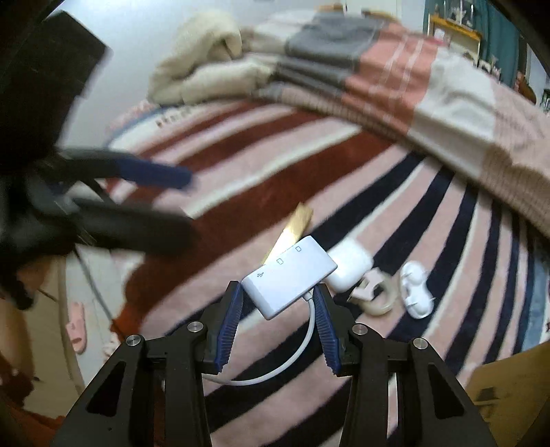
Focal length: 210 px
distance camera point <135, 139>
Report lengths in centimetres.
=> 42.4 cm.
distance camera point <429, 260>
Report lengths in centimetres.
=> 20.0 cm.
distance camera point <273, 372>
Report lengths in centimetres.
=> 15.3 cm.
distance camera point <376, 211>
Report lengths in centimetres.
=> 24.6 cm.
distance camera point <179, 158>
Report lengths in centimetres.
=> 33.8 cm.
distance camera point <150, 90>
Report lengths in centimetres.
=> 48.2 cm.
